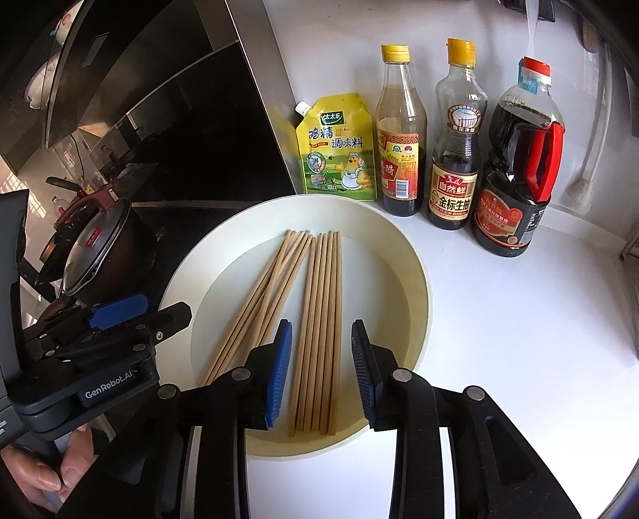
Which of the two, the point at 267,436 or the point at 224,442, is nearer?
the point at 224,442

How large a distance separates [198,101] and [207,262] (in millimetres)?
261

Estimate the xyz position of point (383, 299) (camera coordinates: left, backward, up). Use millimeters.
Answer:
(-68, -258, -29)

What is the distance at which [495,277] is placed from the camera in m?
0.262

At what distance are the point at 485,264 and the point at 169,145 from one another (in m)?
0.605

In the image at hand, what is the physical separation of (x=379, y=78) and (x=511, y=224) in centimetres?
25.7

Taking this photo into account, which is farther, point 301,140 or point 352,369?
point 301,140

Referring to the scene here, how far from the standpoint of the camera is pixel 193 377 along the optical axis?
240mm

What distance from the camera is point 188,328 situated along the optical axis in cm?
28.0

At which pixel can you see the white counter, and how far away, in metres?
[519,319], 0.221 metres

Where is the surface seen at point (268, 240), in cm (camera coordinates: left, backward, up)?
(7.4, -34.5, 4.6)

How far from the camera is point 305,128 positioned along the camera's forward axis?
1.130 feet

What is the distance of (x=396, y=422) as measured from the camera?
66 mm

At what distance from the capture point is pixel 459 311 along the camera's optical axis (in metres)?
0.252

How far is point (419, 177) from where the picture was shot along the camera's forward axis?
0.967 ft

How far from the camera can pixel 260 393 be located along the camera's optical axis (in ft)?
0.240

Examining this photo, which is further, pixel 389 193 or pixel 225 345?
pixel 389 193

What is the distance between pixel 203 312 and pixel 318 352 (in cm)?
16.8
